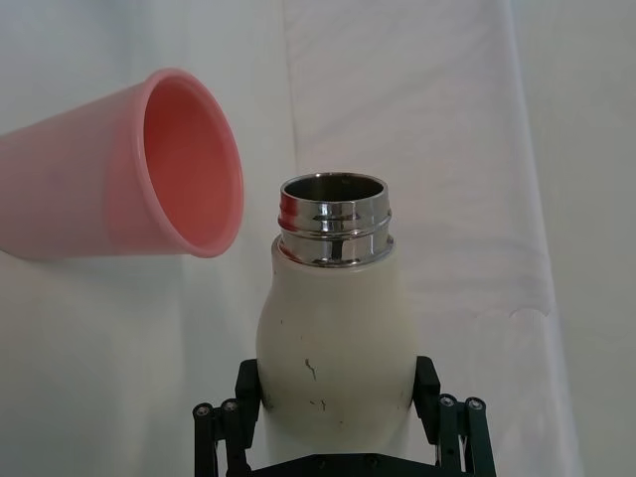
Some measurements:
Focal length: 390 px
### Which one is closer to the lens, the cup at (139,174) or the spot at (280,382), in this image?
the cup at (139,174)

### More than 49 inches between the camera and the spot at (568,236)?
no

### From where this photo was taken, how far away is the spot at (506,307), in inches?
approx. 17.8 inches

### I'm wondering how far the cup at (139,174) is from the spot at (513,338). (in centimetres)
approx. 45.2 centimetres

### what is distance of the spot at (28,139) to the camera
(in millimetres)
approx. 130 millimetres

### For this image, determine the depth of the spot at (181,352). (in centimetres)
approx. 24.6 centimetres

